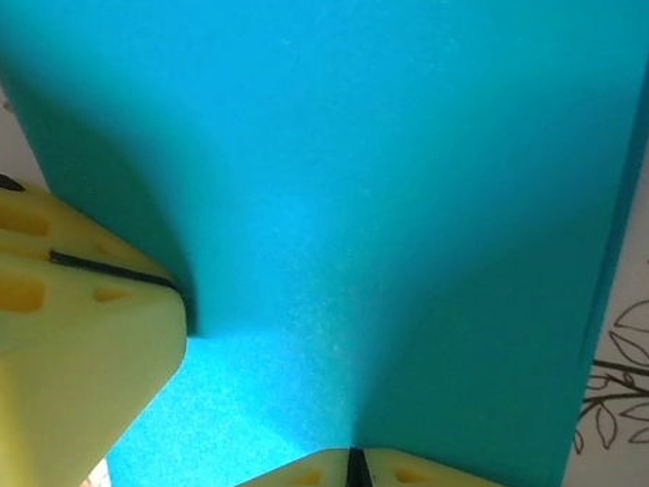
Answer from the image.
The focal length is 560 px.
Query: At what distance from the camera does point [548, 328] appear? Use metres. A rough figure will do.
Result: about 0.06 metres
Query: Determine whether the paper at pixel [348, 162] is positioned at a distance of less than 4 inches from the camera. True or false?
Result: true
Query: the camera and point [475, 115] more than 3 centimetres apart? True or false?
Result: true
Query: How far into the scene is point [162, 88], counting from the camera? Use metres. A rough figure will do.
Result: about 0.08 metres
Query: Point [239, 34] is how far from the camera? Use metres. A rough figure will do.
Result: about 0.07 metres
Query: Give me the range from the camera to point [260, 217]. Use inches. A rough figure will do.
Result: about 3 inches
